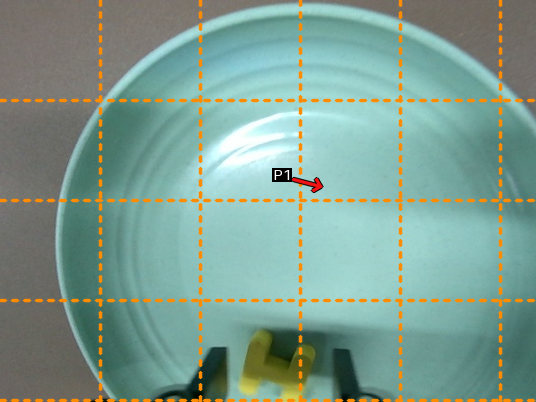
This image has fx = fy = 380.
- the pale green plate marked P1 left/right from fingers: 0.7 inches to the right
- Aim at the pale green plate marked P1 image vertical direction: Up
